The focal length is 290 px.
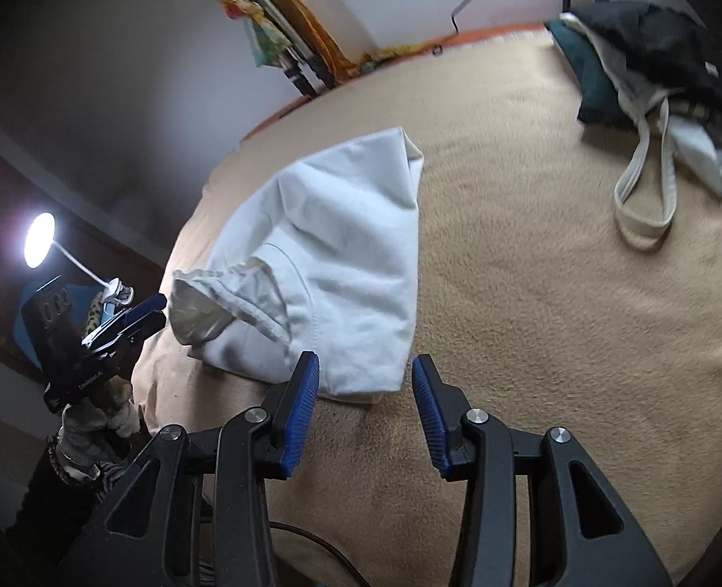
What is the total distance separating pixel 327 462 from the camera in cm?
15.7

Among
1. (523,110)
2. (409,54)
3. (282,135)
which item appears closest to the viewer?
(523,110)

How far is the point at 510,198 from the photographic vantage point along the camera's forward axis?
5.85 inches

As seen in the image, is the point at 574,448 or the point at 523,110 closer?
the point at 574,448

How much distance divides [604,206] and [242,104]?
2.203ft

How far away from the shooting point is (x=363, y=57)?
0.371m

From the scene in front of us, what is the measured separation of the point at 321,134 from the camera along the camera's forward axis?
33.6cm

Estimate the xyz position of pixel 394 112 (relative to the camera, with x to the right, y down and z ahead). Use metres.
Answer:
(0.034, -0.187, 0.259)

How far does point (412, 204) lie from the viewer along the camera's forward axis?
0.575 feet

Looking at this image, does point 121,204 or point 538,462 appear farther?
point 121,204

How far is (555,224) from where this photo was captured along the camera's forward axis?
128 millimetres

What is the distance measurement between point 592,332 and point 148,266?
1.850 meters

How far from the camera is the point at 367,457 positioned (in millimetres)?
145

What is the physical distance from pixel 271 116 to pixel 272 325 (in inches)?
22.78

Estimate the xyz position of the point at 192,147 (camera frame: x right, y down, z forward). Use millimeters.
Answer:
(-480, -412, 648)

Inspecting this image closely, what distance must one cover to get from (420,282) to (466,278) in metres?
0.028

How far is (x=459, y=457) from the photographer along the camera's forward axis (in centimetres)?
6.4

